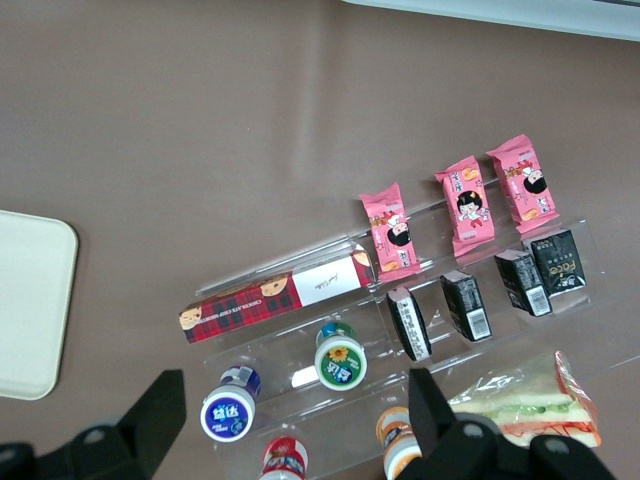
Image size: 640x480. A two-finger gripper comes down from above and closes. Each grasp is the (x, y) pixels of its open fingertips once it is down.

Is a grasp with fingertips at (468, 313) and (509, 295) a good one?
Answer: No

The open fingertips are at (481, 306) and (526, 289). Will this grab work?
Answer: No

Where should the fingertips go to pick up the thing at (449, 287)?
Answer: [[459, 338], [472, 271]]

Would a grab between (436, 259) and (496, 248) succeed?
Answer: No

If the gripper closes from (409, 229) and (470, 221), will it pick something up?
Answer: No

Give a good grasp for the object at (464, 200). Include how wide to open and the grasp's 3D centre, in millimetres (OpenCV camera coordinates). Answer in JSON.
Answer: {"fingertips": [[430, 213], [491, 205]], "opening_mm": 87, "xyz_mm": [190, -42, 533]}

